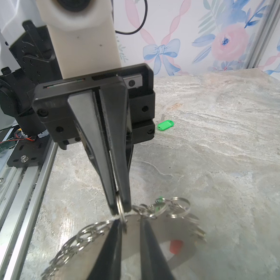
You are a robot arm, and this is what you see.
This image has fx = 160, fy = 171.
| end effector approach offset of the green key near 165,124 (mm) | 304 |
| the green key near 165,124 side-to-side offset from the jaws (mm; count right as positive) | +91 |
